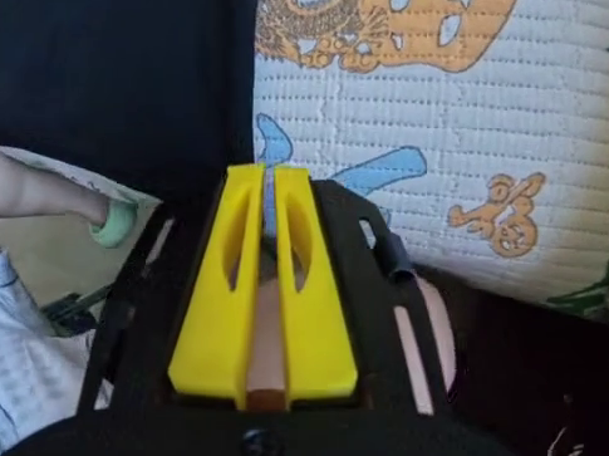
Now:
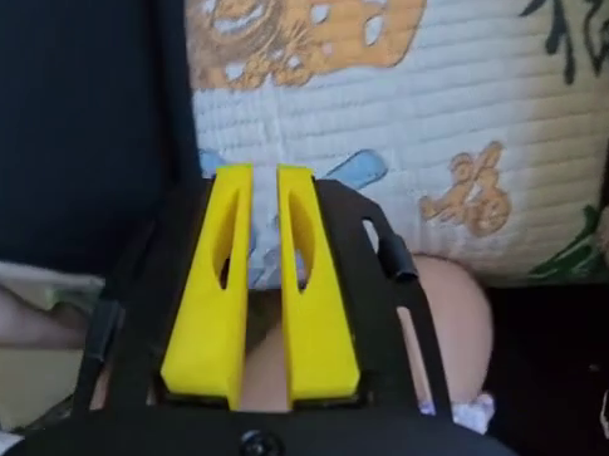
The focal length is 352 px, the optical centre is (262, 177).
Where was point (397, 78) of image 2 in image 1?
[461, 85]
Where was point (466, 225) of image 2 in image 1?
[490, 242]
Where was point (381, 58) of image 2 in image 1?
[450, 61]
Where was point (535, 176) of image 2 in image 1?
[570, 217]
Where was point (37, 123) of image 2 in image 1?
[116, 59]
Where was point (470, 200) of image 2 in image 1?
[499, 220]
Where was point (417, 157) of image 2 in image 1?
[460, 165]
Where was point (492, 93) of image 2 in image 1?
[552, 125]
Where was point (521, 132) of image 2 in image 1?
[570, 172]
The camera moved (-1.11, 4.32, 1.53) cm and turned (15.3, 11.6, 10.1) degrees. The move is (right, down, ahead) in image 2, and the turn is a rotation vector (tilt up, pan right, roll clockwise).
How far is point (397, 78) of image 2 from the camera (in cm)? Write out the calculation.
Match in image 1: (461, 85)
Lens distortion: too large to triangulate
Depth: about 19.8 cm
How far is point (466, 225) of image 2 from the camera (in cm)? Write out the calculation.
Match in image 1: (490, 242)
Lens distortion: too large to triangulate
Depth: about 19.4 cm
